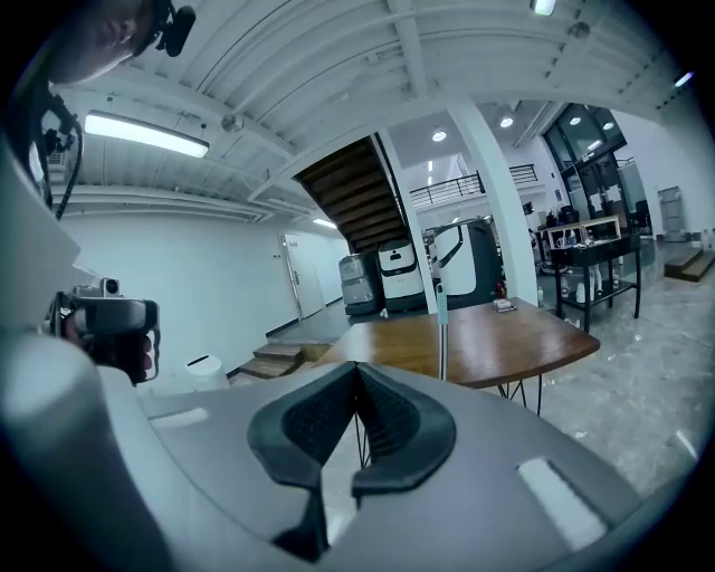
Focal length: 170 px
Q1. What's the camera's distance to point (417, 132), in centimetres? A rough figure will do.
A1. Looks like 402 centimetres.

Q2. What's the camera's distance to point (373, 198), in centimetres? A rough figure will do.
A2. Looks like 268 centimetres.

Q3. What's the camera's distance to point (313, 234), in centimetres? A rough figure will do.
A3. Looks like 461 centimetres.

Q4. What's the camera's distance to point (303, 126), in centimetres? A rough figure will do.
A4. Looks like 153 centimetres.

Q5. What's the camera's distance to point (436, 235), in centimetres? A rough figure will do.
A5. Looks like 190 centimetres.

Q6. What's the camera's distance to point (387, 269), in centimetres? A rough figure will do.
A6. Looks like 248 centimetres.

